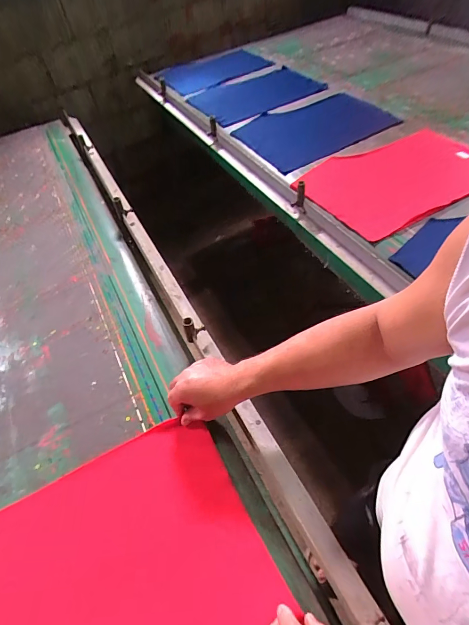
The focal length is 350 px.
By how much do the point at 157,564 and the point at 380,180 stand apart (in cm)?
103.4

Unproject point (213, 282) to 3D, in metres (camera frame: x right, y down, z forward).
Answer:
(-0.124, -0.177, 2.049)

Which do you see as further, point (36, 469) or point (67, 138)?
point (67, 138)

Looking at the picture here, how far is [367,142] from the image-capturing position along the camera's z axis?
3.554 feet

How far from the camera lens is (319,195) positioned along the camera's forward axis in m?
0.975

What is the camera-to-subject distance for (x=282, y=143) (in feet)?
3.690

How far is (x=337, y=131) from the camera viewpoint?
113.7 cm

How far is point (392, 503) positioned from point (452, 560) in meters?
0.095

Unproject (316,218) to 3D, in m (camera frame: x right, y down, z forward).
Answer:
(0.212, -0.242, 0.895)

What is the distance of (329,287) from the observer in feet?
7.398

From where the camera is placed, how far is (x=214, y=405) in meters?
0.531

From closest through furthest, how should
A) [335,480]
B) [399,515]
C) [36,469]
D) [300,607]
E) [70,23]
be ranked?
[399,515]
[300,607]
[36,469]
[335,480]
[70,23]

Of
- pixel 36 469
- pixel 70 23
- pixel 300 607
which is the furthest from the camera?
pixel 70 23

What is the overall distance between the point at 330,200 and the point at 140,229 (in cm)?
53.7

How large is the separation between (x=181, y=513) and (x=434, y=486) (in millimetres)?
372

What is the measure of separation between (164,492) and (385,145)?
3.620ft

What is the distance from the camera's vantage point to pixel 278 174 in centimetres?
102.4

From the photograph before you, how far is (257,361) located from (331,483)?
1.014m

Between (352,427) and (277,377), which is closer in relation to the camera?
(277,377)

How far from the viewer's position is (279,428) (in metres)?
1.361

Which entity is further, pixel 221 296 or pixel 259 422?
pixel 221 296

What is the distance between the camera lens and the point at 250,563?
0.494 metres

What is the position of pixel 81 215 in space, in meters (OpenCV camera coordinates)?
(-0.449, -0.283, 1.016)
